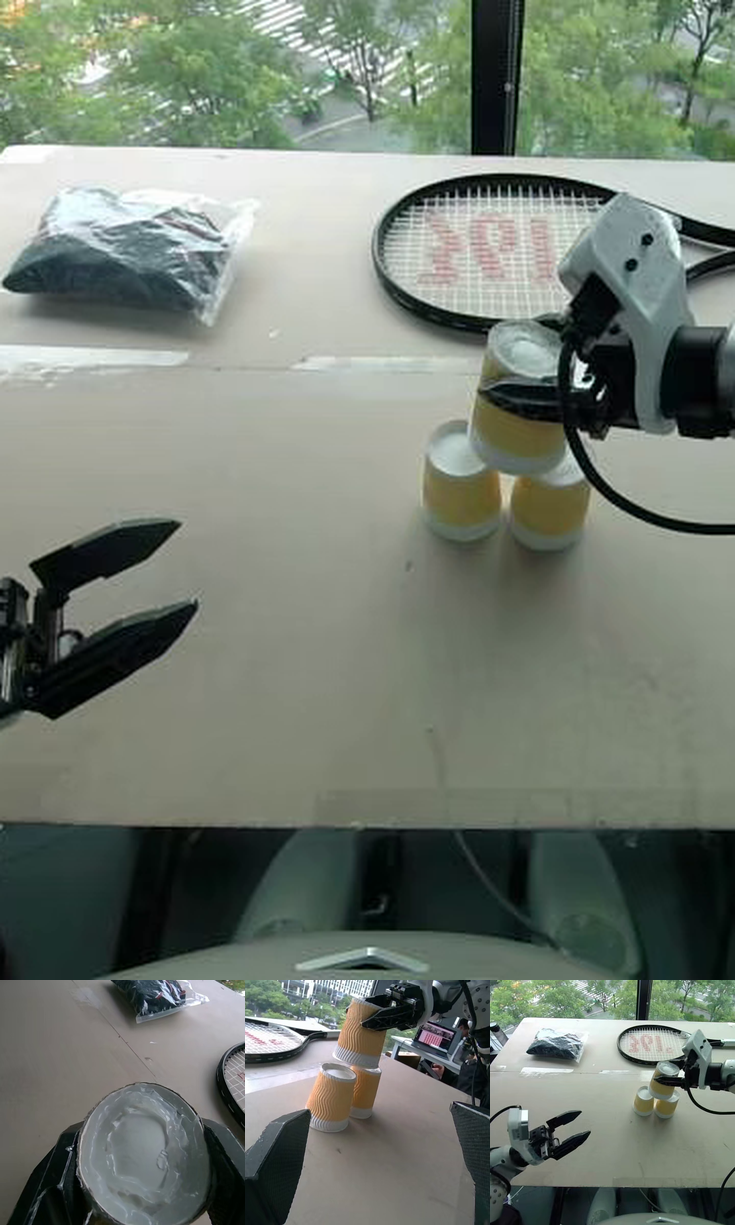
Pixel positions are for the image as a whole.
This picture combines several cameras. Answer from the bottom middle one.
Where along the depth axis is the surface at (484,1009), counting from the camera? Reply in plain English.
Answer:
12.9 inches, roughly.
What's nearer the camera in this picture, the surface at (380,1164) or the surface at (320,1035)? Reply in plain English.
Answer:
The surface at (380,1164).
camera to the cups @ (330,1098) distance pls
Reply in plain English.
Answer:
Its depth is about 10.8 inches.
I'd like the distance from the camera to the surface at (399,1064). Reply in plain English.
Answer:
Roughly 30.6 inches from the viewpoint.
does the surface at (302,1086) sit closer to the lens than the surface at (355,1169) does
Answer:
no
